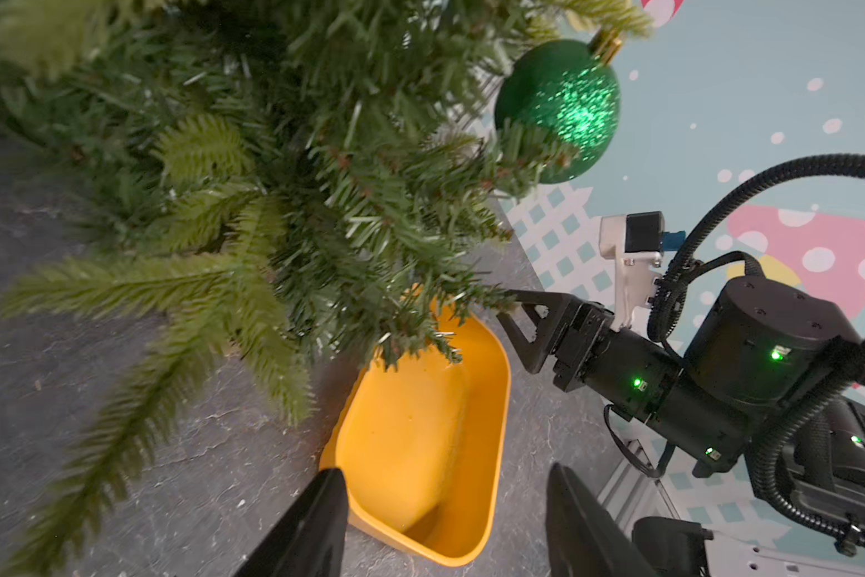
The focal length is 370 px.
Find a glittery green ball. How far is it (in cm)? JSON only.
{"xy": [560, 94], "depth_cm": 15.5}
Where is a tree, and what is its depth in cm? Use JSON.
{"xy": [289, 187], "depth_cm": 19.1}
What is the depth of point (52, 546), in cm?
9.1
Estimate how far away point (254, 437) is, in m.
0.305
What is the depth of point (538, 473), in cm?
50.3
